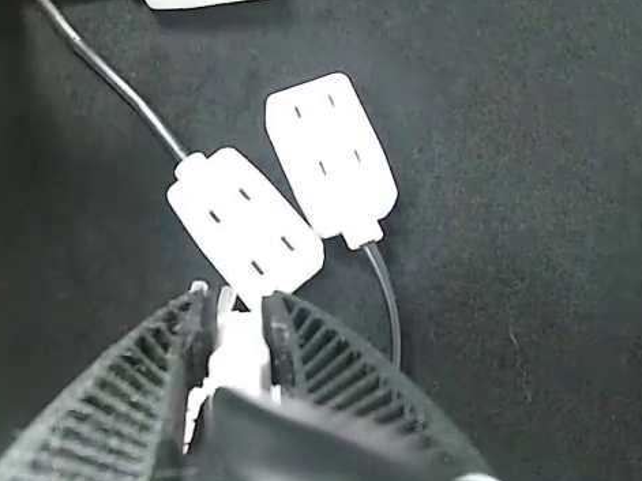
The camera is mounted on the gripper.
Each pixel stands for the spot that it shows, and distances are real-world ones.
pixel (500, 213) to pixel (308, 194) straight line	7 cm
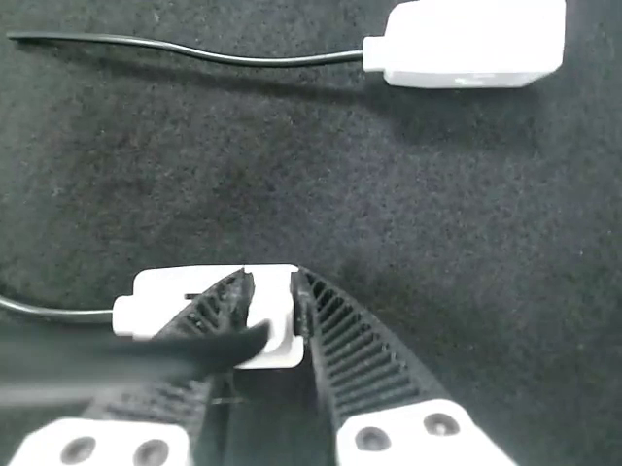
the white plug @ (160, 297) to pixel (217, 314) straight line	3 cm
